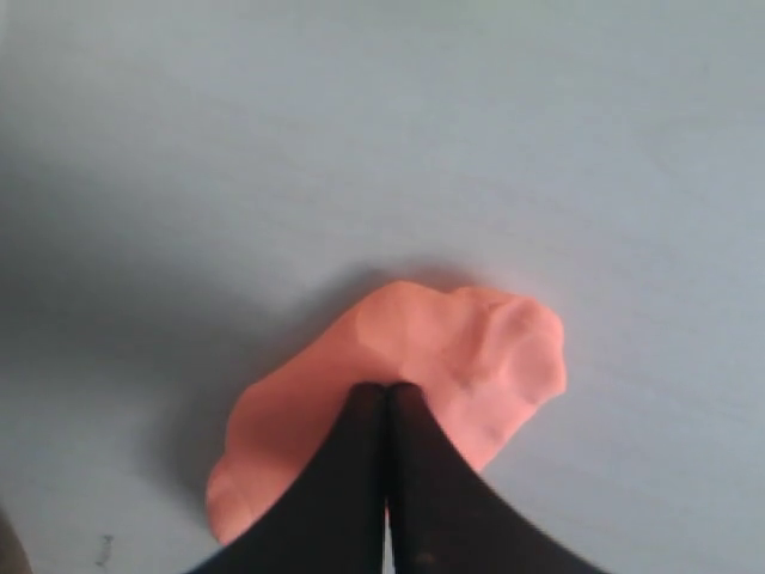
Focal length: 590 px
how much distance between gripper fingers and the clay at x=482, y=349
Around 2.7 cm to the clay at x=482, y=349.
